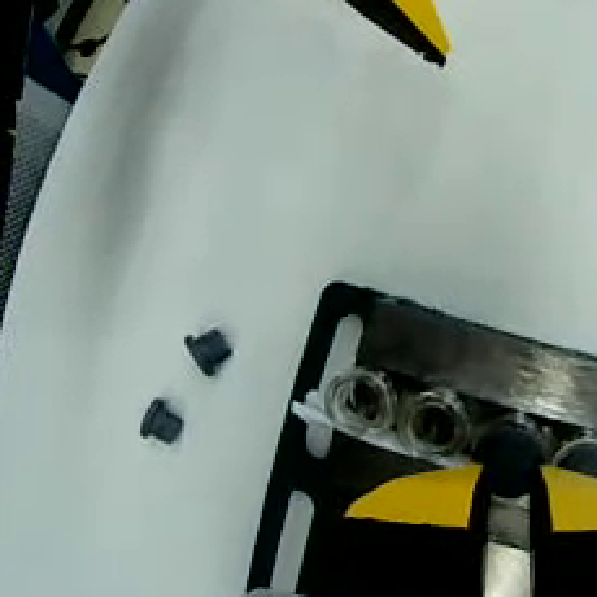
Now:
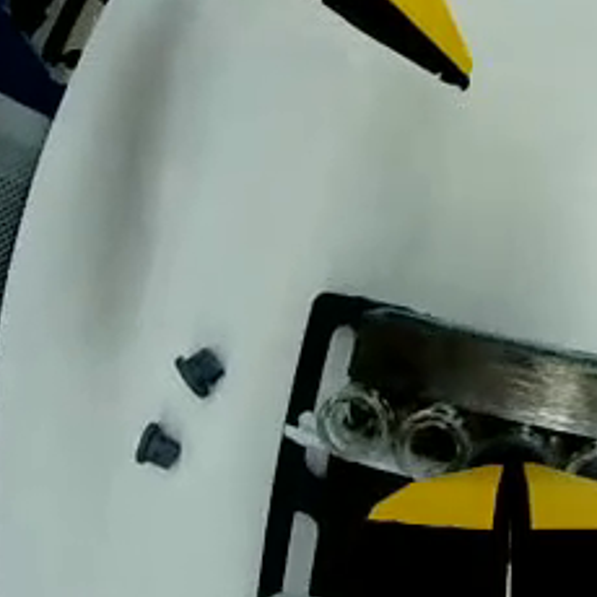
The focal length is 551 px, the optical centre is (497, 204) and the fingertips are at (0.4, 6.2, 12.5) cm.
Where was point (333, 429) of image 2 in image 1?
[338, 407]
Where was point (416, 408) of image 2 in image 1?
[419, 390]
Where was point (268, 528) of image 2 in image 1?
[265, 505]
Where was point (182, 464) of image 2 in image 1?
[184, 440]
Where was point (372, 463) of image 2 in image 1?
[374, 441]
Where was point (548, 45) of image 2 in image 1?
[548, 52]
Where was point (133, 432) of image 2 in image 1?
[138, 407]
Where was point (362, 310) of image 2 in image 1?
[369, 299]
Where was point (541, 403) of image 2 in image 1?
[537, 392]
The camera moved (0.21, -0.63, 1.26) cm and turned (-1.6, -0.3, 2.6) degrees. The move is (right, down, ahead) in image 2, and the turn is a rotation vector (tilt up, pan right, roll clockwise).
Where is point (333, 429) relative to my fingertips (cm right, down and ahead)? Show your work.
In image 1: (338, 407)
Lens distortion: too large to triangulate
Estimated depth: about 13.8 cm
Right of the camera: about -4.5 cm
Down from the camera: about 6.2 cm
From the fingertips = (right, down, depth) - fingertips = (-4.5, 6.2, 13.8) - (0.4, 6.2, 12.5) = (-4.9, 0.0, 1.3) cm
Is that point where the fingertips would close? maybe
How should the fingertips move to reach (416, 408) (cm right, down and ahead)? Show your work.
In image 1: (419, 390)
Lens distortion: too large to triangulate
Estimated depth: about 14.3 cm
Right of the camera: about -2.2 cm
Down from the camera: about 5.6 cm
From the fingertips = (right, down, depth) - fingertips = (-2.2, 5.6, 14.3) - (0.4, 6.2, 12.5) = (-2.6, -0.6, 1.8) cm
Is that point where the fingertips would close? no
